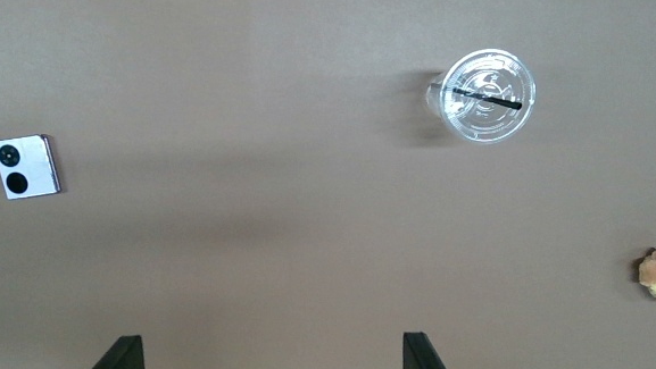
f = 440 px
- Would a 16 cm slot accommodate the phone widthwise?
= Yes
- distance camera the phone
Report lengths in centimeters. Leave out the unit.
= 61.7
